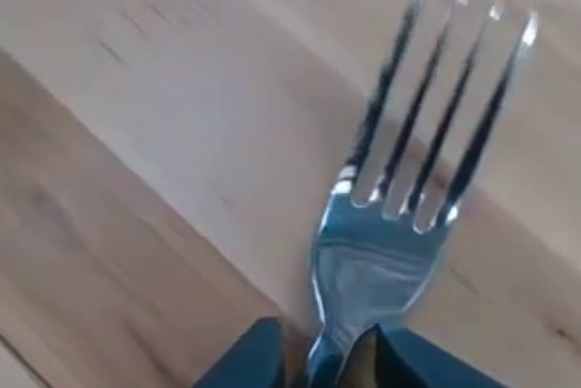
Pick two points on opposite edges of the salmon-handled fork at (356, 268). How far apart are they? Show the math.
True span ≈ 2.1 cm
Edges: (310, 248), (418, 295)
Apparent span = √((418 − 310)² + (295 − 248)²) = 118 px
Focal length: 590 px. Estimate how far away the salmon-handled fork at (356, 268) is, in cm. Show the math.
Depth = focal length × true span ÷ apparent span = 590 × 2.1 ÷ 118 = 10.5 cm
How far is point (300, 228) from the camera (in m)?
0.110
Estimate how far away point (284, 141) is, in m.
0.112
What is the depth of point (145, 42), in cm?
11.8
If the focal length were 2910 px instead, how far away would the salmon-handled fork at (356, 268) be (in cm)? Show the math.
Depth = focal length × true span ÷ apparent span = 2910 × 2.1 ÷ 118 = 51.8 cm
